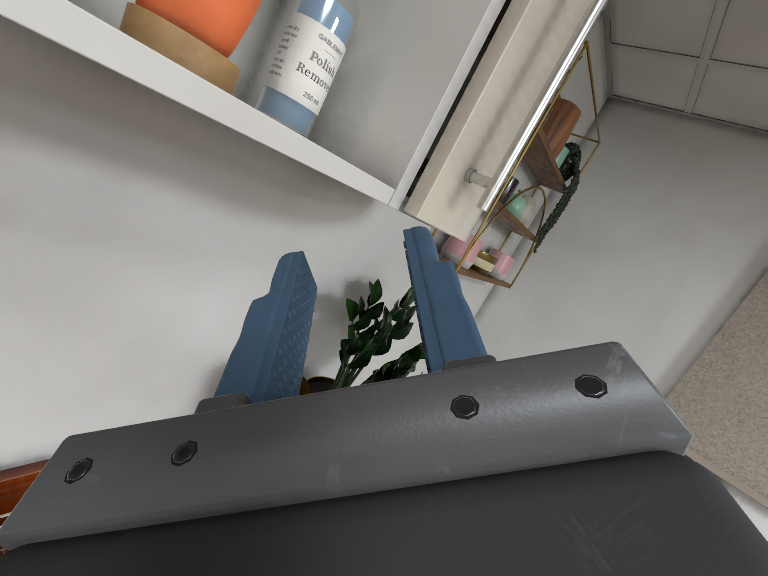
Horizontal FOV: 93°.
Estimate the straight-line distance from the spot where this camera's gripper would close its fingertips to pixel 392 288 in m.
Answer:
0.889

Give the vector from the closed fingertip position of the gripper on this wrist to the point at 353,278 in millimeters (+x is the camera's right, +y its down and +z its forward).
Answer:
(-63, -11, 727)

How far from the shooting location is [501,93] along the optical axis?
0.341 m

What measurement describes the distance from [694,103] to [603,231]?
1.655 ft

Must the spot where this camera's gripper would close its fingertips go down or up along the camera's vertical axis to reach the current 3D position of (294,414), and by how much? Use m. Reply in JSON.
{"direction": "down", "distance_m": 0.035}

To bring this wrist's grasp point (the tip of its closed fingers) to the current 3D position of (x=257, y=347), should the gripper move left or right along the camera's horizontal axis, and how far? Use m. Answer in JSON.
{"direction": "left", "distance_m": 0.025}

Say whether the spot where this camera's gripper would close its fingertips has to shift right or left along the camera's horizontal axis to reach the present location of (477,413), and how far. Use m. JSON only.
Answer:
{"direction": "right", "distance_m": 0.026}

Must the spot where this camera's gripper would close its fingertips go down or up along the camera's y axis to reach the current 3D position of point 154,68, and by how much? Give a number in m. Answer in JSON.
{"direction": "up", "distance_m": 0.088}

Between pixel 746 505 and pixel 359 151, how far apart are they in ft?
5.602

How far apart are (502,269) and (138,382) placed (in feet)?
3.790

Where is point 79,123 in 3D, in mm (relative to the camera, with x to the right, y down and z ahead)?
(-320, -173, 385)

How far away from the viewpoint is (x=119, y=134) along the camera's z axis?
1.358ft

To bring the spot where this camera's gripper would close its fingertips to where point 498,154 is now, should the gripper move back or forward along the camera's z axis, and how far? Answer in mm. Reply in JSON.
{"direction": "forward", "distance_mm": 247}

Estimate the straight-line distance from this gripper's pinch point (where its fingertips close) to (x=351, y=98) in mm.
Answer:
288

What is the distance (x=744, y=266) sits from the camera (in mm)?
1250

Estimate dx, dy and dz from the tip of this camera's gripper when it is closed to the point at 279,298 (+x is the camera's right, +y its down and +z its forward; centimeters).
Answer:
(-2.4, 1.5, -3.1)

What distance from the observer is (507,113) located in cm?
36.8

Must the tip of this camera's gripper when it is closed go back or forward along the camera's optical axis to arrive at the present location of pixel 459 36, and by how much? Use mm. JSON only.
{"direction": "forward", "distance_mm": 160}

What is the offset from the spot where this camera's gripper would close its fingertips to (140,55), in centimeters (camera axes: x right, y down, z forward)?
(-9.6, -9.0, 0.7)

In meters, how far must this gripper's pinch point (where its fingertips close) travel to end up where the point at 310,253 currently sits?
0.596
